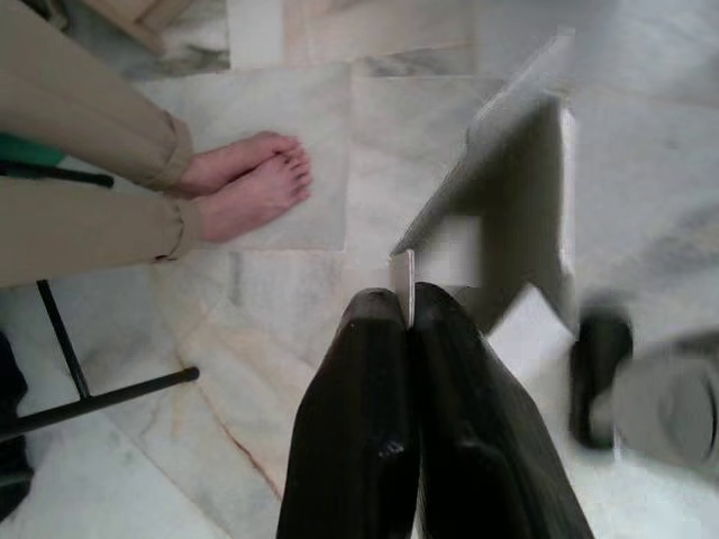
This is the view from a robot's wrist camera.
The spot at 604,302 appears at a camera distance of 60.5 centimetres.
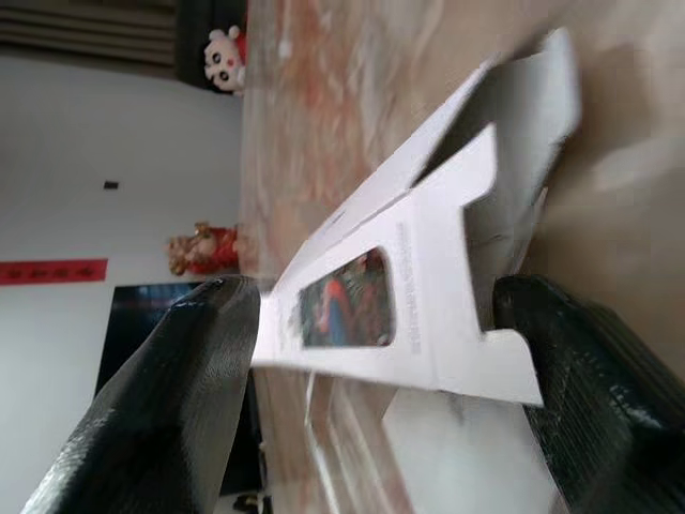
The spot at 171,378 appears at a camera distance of 6.2 centimetres.
